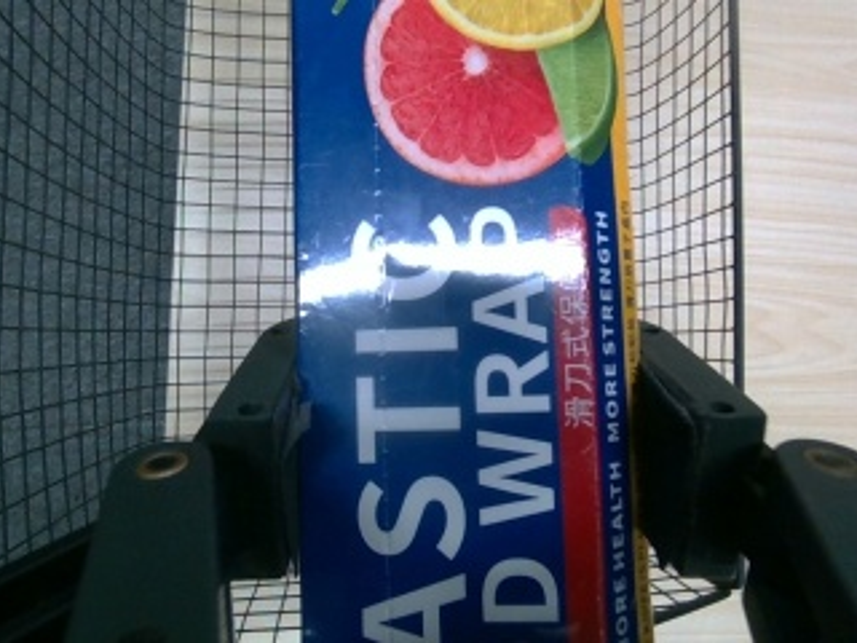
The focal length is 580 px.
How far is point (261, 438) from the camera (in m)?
0.07
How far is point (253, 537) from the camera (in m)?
0.07
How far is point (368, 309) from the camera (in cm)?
8.2
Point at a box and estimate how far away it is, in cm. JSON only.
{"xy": [467, 403], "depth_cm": 8.0}
